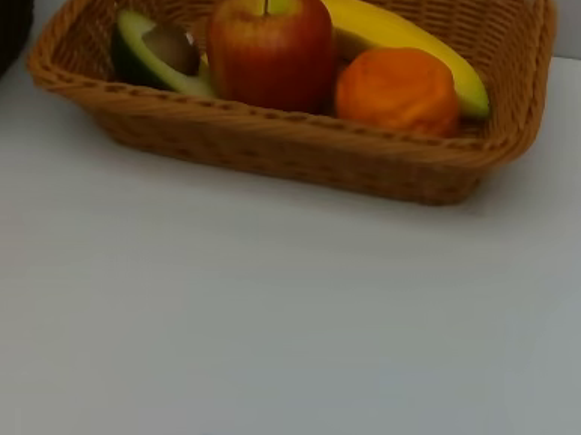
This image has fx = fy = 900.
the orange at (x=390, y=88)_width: 71 millimeters
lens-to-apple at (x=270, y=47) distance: 525 millimeters
